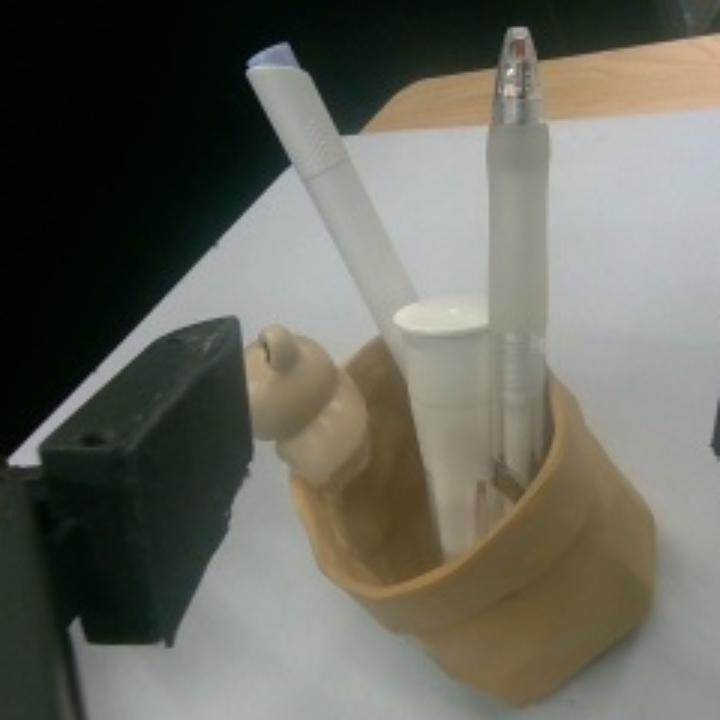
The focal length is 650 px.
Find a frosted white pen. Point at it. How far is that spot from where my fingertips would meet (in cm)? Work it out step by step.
Where the fingertips would meet: at (488, 410), depth: about 11.2 cm
Frosted white pen: at (286, 88), depth: about 14.0 cm
Forward = object depth - fingertip depth = 14.0 - 11.2 = 2.8 cm
Right of the fingertips: about -4.1 cm
Down from the fingertips: about -6.7 cm
Straight-line distance = sqrt(forward^2 + right^2 + down^2) = sqrt(2.8^2 + (-4.1)^2 + (-6.7)^2) = 8.3 cm
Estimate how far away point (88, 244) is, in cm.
62.8
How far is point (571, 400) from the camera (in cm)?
13.8
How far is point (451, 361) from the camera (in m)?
0.134
